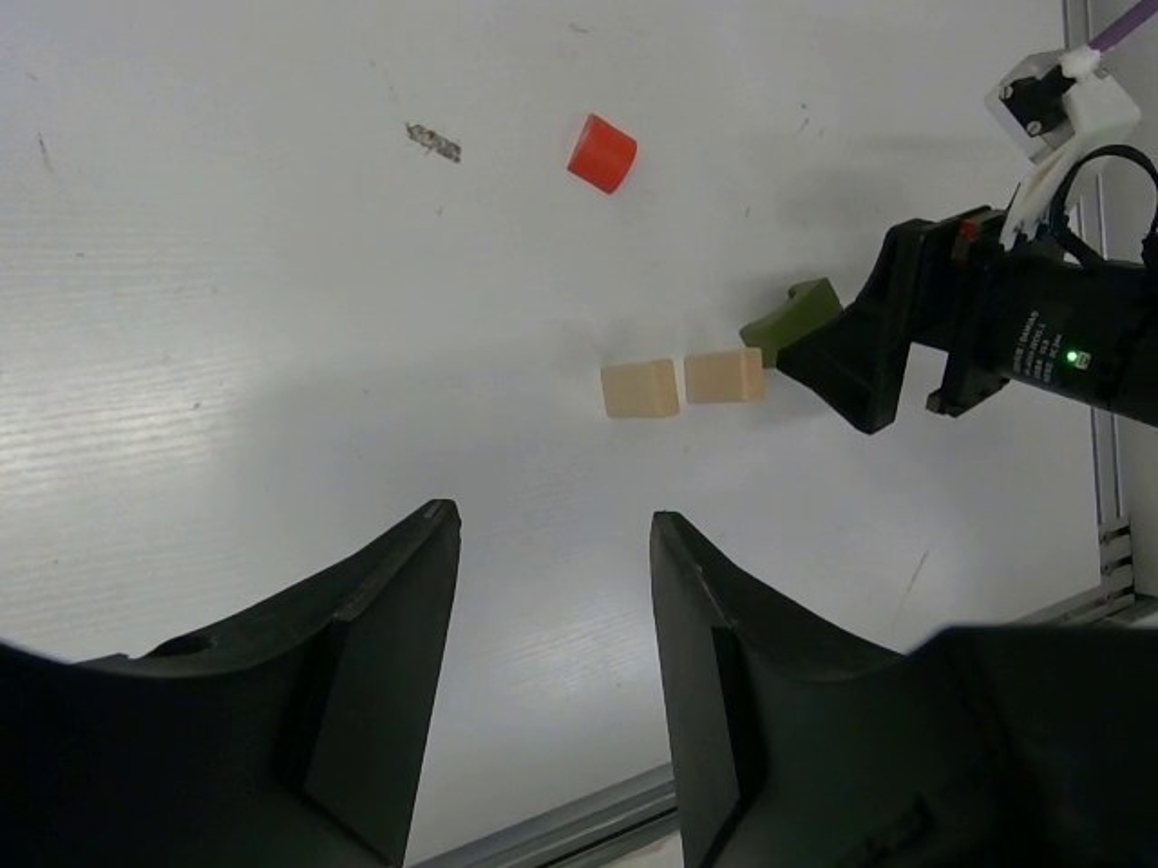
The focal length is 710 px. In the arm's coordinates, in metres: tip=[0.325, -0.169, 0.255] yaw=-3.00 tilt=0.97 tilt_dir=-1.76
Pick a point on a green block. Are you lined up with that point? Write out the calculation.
Green block: at (815, 302)
Going straight down, the gripper lands at: (368, 477)
Error right in the picture: about 0.266 m
Error up in the picture: about 0.111 m
Picture right, in the arm's axes = (cos(yaw), sin(yaw)) = (cos(-3.00), sin(-3.00)) = (-0.990, -0.141)
Picture up, in the arm's axes = (-sin(yaw), cos(yaw)) = (0.141, -0.990)
Move = error right * picture right + error up * picture up = 0.266 * (-0.990, -0.141) + 0.111 * (0.141, -0.990) = (-0.248, -0.147) m
New position = tip + move = (0.325, -0.169) + (-0.248, -0.147) = (0.077, -0.316) m
Length of the move = sqrt((-0.248)^2 + (-0.147)^2) = 0.288 m
Lined up (within 0.02 m)? 0.288 >= 0.02, so no
